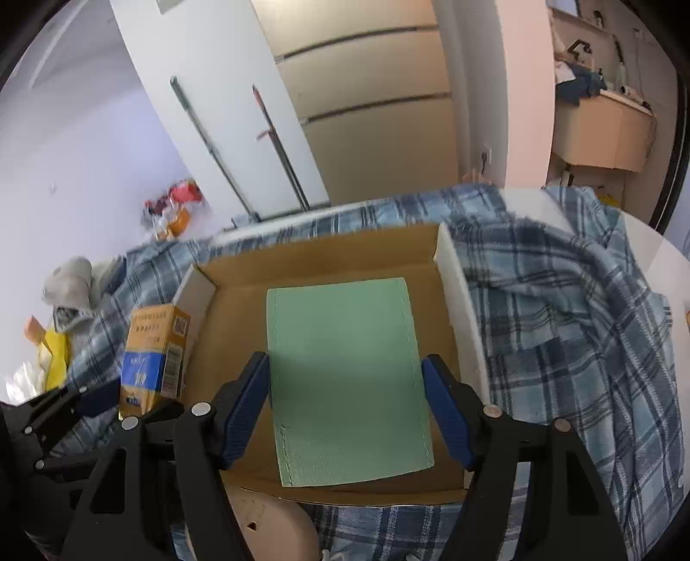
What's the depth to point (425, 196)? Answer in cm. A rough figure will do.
Relative to the camera, point (425, 196) sits at a depth of 28 centimetres.

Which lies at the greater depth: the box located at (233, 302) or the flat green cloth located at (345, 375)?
Looking at the box located at (233, 302) and the flat green cloth located at (345, 375), the one further back is the box.

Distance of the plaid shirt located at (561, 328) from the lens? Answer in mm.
The z-distance from the camera to the plaid shirt located at (561, 328) is 143 millimetres.

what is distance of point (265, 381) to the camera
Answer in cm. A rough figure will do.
The range from the camera to point (265, 381) is 11 centimetres.

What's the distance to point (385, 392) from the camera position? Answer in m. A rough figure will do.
From where the picture was taken, point (385, 392) is about 0.11 metres away.

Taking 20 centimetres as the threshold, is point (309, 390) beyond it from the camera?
no

